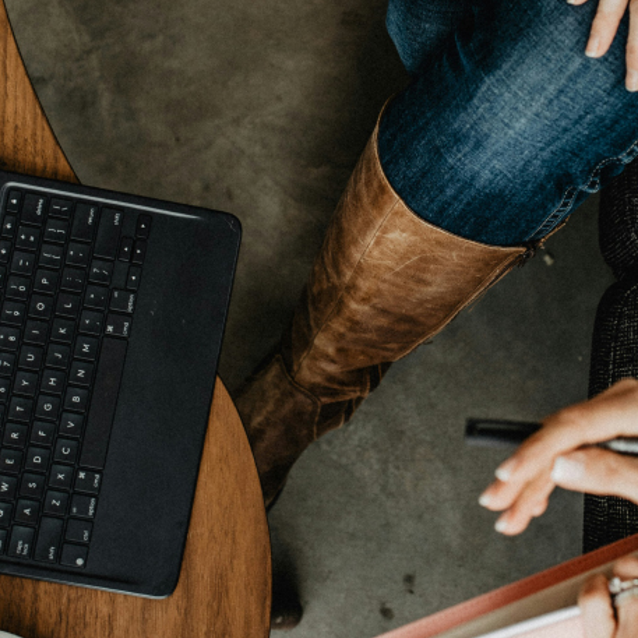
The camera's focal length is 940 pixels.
Query: Which lies at a shorter distance from the camera: the brown leather boot or the keyboard?
a. the brown leather boot
b. the keyboard
Result: b
Query: Give me the depth of the pen held in hand located at x=617, y=446.
a. 50 cm
b. 15 cm
c. 90 cm
d. 28 cm
Result: a
Query: Depth reading at the spot at pixel x=289, y=122?
a. 65 cm
b. 111 cm
Result: b
Query: At what distance from the camera does the black keyboard case appear?
a. 59 cm
b. 36 cm
c. 22 cm
d. 97 cm
Result: a
Query: Is the space bar key located at x=102, y=404 out past 130 cm from the camera?
a. No
b. Yes
Result: a
Query: Of the spot at pixel x=154, y=218 and the spot at pixel x=405, y=152, which has the smaller depth?
a. the spot at pixel x=405, y=152
b. the spot at pixel x=154, y=218
Result: b
Query: Is the gap between the camera and the spot at pixel x=76, y=493 smaller than 30 cm?
a. No
b. Yes
Result: a
